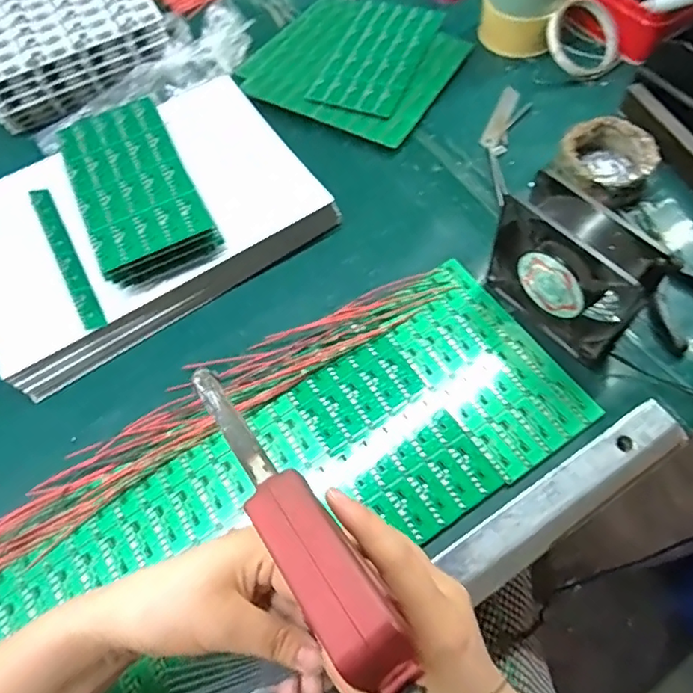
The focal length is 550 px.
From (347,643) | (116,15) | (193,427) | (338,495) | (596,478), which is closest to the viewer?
(347,643)

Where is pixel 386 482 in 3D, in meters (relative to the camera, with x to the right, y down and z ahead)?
(0.031, 0.105, 0.424)

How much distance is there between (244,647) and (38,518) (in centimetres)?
24.3

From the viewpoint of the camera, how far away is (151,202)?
0.49m

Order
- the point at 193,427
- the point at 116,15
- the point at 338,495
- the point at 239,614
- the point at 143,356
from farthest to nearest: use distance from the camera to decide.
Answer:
the point at 116,15 → the point at 143,356 → the point at 193,427 → the point at 239,614 → the point at 338,495

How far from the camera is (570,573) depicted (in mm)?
947

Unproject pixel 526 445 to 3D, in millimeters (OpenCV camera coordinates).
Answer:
(142, 78, 428)

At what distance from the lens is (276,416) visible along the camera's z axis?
0.46 m

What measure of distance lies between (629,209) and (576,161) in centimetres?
7.3

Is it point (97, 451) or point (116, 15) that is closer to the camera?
point (97, 451)

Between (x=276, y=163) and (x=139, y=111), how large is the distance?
0.16m

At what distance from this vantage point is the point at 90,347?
0.48 metres

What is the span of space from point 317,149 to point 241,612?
483mm

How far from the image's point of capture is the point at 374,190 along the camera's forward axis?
571 mm

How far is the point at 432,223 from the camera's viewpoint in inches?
21.43

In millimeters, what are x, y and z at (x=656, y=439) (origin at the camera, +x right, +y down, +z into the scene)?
(237, 71, 416)

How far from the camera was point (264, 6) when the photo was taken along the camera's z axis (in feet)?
2.39

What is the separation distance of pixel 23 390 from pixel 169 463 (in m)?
0.15

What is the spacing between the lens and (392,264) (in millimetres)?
523

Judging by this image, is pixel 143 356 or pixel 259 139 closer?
pixel 143 356

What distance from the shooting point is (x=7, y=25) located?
2.071 ft

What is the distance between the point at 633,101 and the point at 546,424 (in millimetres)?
376
